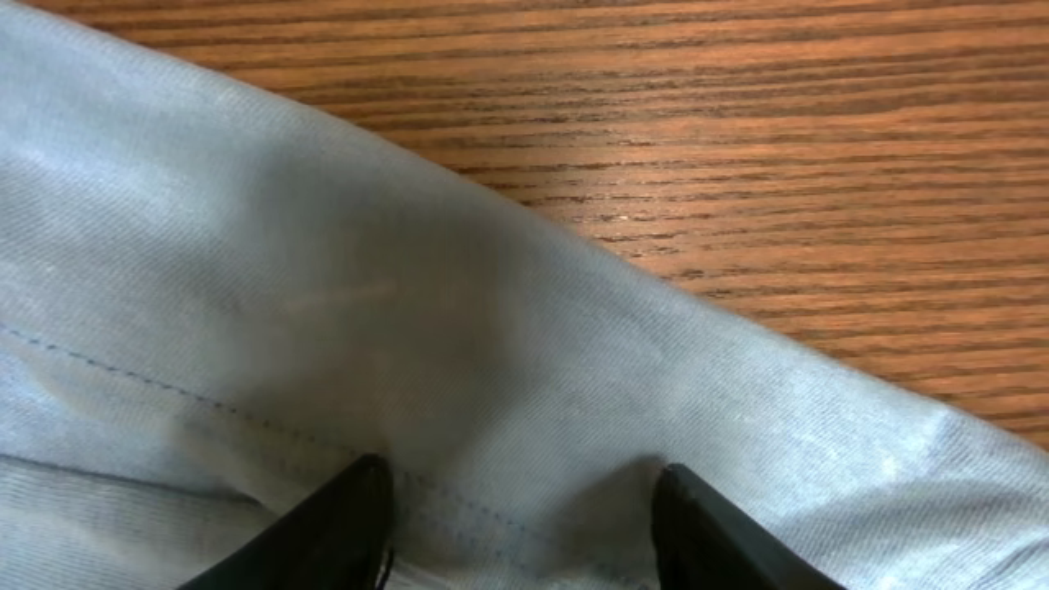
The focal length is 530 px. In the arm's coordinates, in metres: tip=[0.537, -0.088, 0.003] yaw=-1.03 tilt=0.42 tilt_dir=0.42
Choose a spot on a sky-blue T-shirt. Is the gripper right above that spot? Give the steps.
Sky-blue T-shirt: pixel (248, 330)
Where the gripper would land: (520, 475)
Offset right in the picture ≈ -0.049 m
Offset up in the picture ≈ 0.027 m
Picture right, in the arm's axes = (cos(yaw), sin(yaw)) = (cos(-1.03), sin(-1.03)) = (0.515, -0.857)
Picture up, in the arm's axes = (-sin(yaw), cos(yaw)) = (0.857, 0.515)
Move = offset right · picture right + offset up · picture up = -0.049 · (0.515, -0.857) + 0.027 · (0.857, 0.515) = (-0.002, 0.056) m
New position = tip + move = (0.537, -0.088) + (-0.002, 0.056) = (0.535, -0.032) m
Length of the move = √((-0.002)² + 0.056²) = 0.056 m
Lined up (within 0.02 m)? 0.056 ≥ 0.02, so no
